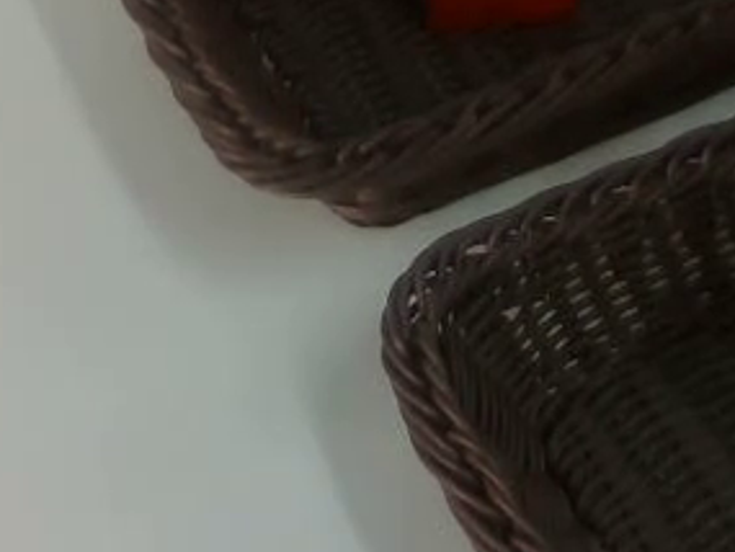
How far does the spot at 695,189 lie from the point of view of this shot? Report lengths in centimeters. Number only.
44.0
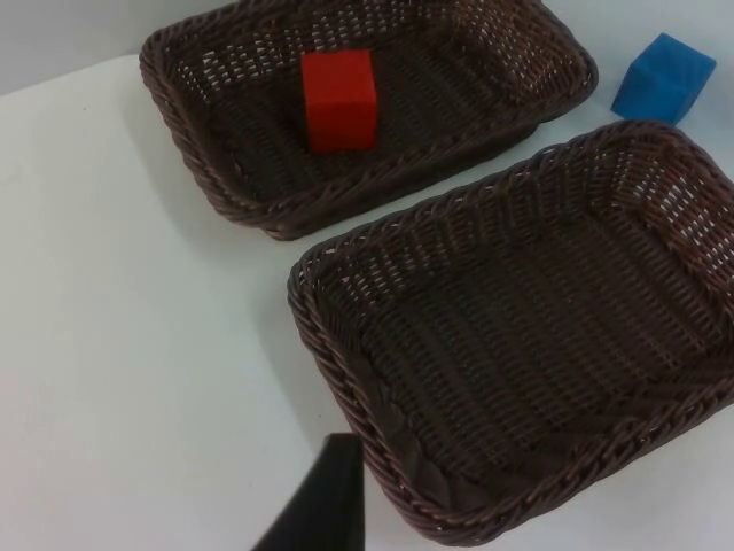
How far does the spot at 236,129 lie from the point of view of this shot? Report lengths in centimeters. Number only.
53.5
